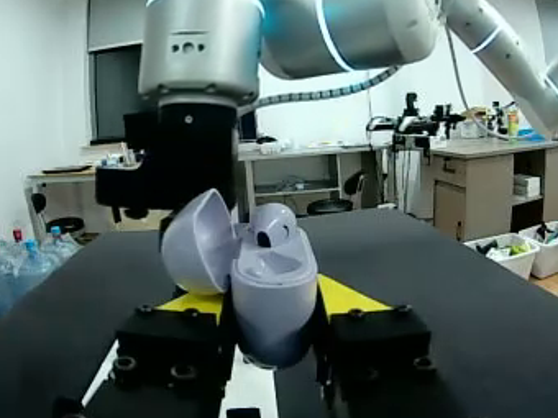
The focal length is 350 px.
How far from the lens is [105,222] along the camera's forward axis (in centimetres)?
267.4

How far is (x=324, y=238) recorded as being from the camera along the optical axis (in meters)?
0.62

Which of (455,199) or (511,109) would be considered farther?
(511,109)

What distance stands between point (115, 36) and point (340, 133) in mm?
2250

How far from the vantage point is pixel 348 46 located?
27.3cm

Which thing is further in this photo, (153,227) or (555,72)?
(153,227)

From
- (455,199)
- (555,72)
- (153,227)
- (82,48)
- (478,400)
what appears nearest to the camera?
(478,400)

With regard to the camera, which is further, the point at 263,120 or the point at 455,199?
the point at 263,120

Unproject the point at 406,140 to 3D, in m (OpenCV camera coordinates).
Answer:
(0.845, -0.434, 2.149)

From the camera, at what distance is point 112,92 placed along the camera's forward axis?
9.274ft

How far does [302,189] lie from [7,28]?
2.61m

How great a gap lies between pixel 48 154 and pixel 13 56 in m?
0.90

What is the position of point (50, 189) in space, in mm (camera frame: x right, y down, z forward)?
(-1989, -89, 2545)

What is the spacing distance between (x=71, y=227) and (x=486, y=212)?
255.1 cm

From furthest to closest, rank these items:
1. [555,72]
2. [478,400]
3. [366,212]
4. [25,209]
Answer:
[25,209], [366,212], [555,72], [478,400]

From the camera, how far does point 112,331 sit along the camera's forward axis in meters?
0.34

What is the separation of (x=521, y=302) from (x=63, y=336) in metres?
0.51

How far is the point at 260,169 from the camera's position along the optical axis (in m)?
2.81

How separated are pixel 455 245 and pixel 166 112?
1.576 feet

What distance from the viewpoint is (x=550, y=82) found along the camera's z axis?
482 millimetres

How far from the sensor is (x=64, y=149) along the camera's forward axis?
8.939ft

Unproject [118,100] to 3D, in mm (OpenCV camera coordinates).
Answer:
(-1493, -959, 2848)

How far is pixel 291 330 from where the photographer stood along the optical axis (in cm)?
10.0
